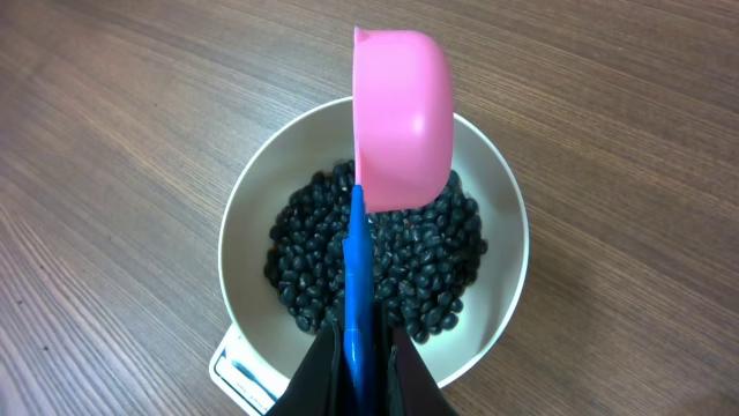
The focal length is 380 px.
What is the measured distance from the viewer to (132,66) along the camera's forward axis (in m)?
0.43

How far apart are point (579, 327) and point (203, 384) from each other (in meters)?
0.29

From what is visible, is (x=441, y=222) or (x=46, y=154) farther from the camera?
(x=46, y=154)

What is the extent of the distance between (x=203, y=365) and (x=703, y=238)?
0.38 metres

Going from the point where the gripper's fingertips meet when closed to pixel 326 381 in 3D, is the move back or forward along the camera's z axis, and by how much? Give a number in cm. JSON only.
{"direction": "back", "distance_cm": 2.9}

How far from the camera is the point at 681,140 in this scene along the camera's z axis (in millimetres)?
270

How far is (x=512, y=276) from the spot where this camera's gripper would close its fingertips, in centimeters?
11.6

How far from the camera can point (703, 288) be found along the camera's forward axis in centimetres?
24.1

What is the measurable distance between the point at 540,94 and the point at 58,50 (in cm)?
56.8

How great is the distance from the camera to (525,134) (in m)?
0.30

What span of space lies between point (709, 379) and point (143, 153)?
1.626 feet

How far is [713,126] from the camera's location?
10.54 inches

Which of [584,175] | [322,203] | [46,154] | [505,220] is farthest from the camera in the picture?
[46,154]

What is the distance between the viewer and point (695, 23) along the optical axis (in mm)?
292

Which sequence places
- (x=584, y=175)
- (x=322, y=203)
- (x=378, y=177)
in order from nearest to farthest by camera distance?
(x=378, y=177) < (x=322, y=203) < (x=584, y=175)

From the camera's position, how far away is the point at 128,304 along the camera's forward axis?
1.112 feet

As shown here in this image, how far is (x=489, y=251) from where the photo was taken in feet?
0.74

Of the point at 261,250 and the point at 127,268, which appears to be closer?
the point at 261,250

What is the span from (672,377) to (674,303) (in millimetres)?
46

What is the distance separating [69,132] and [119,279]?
0.20 m

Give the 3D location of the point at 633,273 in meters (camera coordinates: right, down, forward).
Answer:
(0.183, 0.045, 0.253)

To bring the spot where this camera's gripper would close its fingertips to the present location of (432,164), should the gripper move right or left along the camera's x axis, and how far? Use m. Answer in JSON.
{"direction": "right", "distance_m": 0.022}

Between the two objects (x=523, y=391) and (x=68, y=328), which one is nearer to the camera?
(x=523, y=391)

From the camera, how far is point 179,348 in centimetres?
31.5

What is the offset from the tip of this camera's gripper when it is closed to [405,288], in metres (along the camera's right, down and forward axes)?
(0.025, 0.014, 0.133)

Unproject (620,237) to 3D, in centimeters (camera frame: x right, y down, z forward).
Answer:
(17.9, 2.1, 26.1)

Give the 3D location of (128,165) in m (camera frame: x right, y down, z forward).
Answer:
(-0.247, -0.043, 0.387)
